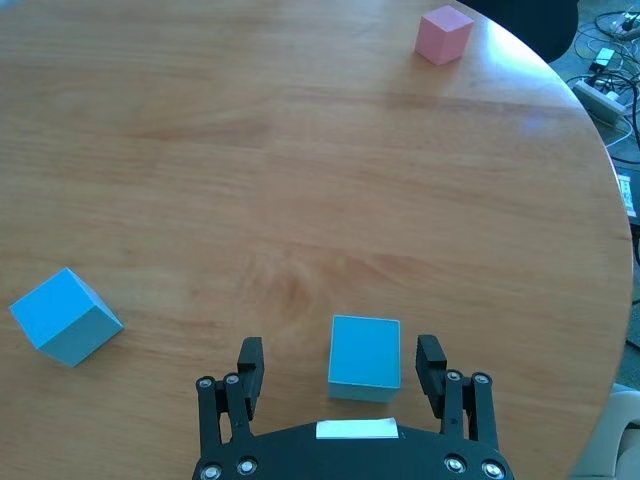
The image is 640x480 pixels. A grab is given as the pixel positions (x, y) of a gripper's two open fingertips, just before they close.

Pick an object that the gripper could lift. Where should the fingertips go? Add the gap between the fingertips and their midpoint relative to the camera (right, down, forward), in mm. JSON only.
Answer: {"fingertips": [[307, 359], [416, 370]], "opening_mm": 53, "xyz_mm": [22, 58, 189]}

